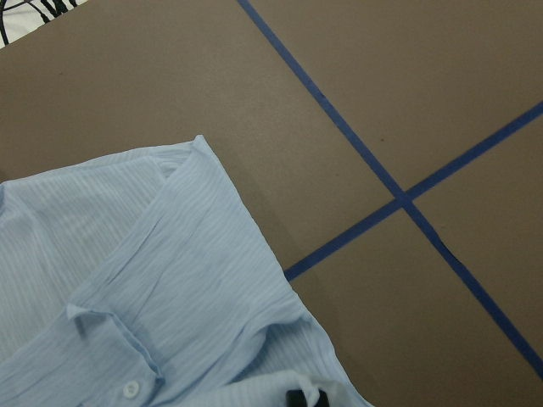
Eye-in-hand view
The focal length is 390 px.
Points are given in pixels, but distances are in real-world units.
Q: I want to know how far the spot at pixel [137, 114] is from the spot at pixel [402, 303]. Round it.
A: Around 31 cm.
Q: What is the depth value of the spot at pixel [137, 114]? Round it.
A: Around 40 cm.
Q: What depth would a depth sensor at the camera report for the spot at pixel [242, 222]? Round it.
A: Around 33 cm.
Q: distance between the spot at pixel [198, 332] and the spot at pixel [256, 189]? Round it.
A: Around 13 cm.
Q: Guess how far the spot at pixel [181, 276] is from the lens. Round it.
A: Around 33 cm.
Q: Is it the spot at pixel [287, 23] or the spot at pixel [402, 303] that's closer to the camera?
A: The spot at pixel [402, 303].
